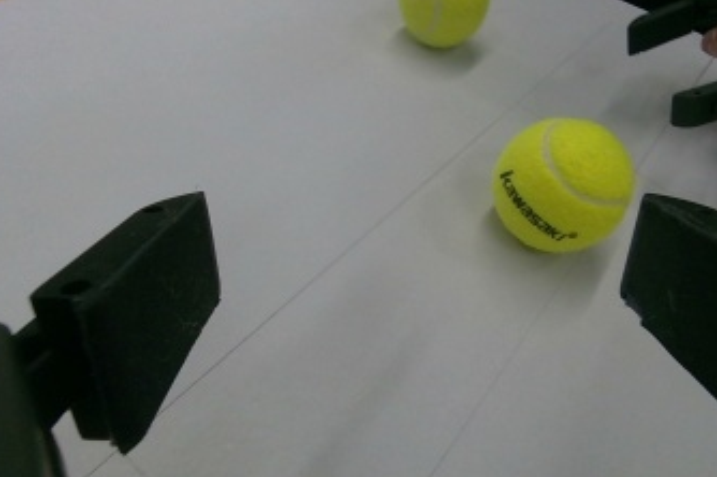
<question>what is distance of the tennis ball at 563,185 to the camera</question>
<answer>20.4 cm</answer>
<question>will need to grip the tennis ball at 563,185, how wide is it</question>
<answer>6.1 cm</answer>
